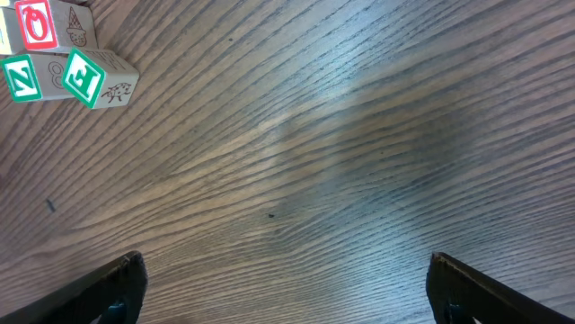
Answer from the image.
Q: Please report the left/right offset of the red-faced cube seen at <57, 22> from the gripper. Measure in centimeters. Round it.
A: left: 15 centimeters
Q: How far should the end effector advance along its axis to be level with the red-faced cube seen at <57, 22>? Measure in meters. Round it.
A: 0.13 meters
